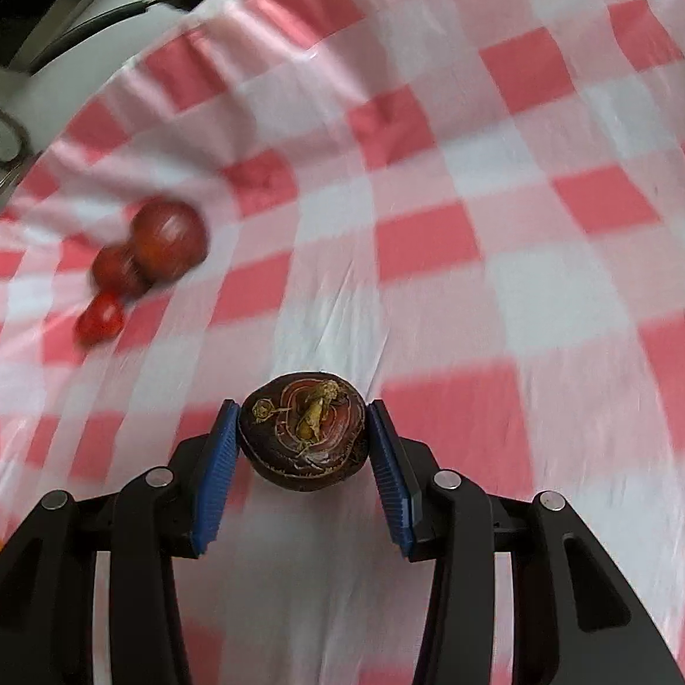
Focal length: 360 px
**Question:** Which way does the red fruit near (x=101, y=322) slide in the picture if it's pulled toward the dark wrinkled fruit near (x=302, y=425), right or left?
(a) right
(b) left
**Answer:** (a) right

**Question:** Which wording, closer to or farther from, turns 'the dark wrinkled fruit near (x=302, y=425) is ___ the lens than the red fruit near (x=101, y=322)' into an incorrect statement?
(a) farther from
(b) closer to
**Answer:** (a) farther from

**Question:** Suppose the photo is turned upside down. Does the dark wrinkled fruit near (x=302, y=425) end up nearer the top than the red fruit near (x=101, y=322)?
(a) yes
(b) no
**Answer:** (a) yes

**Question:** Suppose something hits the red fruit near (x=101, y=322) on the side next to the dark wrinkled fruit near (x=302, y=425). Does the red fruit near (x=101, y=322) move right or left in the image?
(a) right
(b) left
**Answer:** (b) left

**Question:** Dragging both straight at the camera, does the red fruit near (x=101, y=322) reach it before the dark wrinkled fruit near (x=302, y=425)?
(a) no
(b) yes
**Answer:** (a) no

